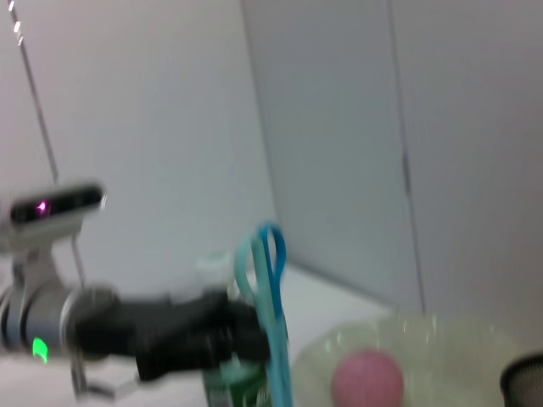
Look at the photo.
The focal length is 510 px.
Q1. Who is nearer to the camera, point (203,35) or point (302,41)?
A: point (302,41) B: point (203,35)
A1. A: point (302,41)

Q2. Who is nearer to the camera, point (205,242) or point (2,122)?
A: point (205,242) B: point (2,122)
A2. B: point (2,122)

Q3. Who is nearer to the camera, point (109,69) or point (253,107)?
A: point (109,69) B: point (253,107)
A3. A: point (109,69)

